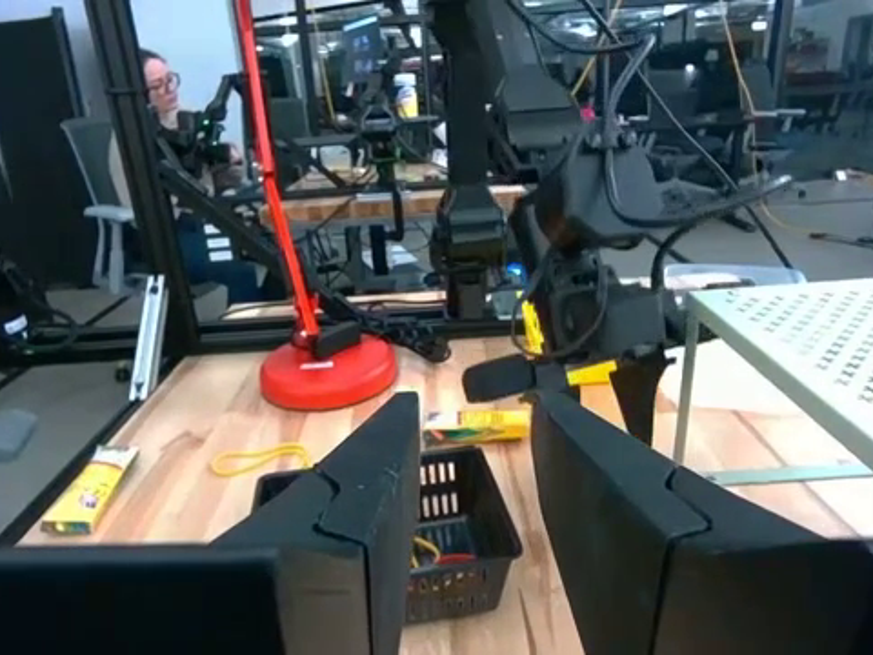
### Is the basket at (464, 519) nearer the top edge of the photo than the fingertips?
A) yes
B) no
B

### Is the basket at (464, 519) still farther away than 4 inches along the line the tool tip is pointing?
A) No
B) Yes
B

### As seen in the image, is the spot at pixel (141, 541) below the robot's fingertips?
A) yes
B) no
A

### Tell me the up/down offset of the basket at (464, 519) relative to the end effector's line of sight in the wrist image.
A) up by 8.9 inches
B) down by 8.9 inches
B

